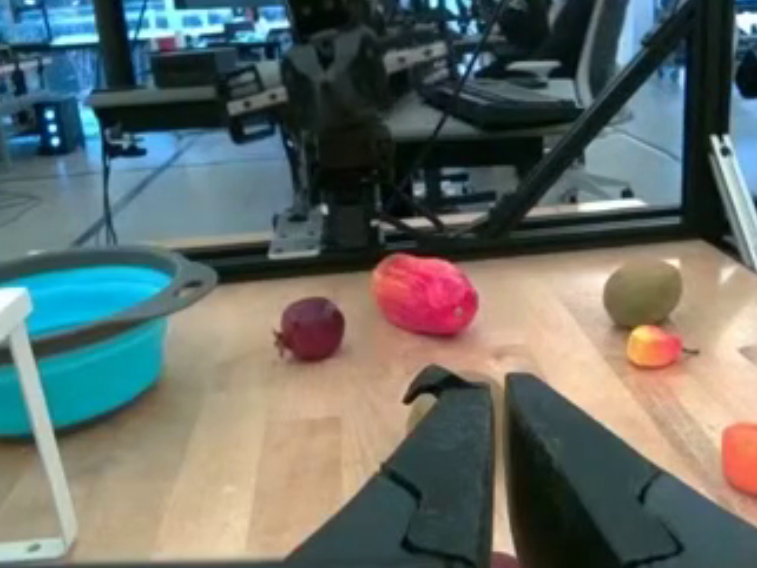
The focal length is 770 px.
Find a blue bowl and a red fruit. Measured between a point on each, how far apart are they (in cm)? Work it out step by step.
Blue bowl: pixel (109, 291), depth ≈ 58.5 cm
Red fruit: pixel (312, 326), depth ≈ 56.1 cm
Offset in the image plane ≈ 16.2 cm
Depth offset = 58.5 - 56.1 = 2.4 cm
Distance = √(offset in the image plane² + depth offset²) = √(16.2² + 2.4²) = 16.4 cm
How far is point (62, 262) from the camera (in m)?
0.602
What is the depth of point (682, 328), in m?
0.581
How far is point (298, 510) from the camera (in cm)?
40.1
